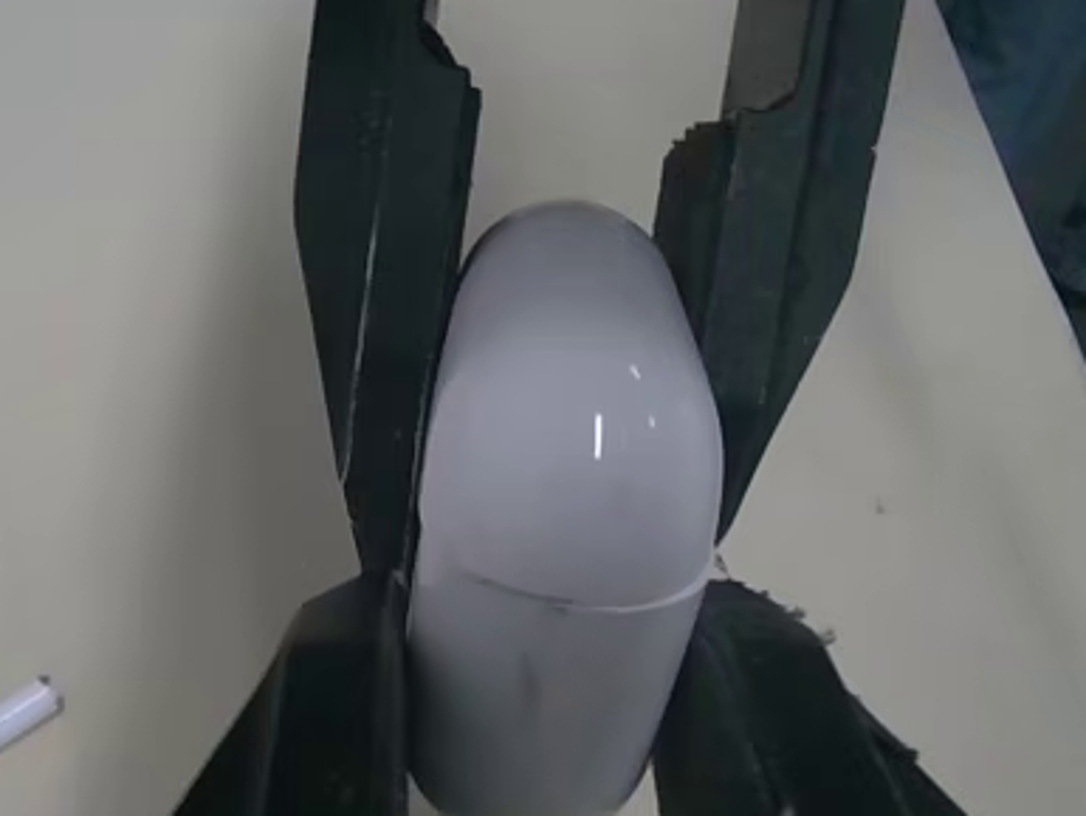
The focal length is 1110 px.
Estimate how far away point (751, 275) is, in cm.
9.0
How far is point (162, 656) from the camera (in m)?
0.186
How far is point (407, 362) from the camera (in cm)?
9.1
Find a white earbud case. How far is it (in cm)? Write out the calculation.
Location: (559, 543)
Edge pixels: (419, 509), (711, 545)
Size in the image = √((711 − 419)² + (545 − 509)²) = 294 px
Real size ≈ 1.9 cm
Depth = focal length × real size ÷ size in the image = 1110 × 1.9 ÷ 294 = 7.2 cm
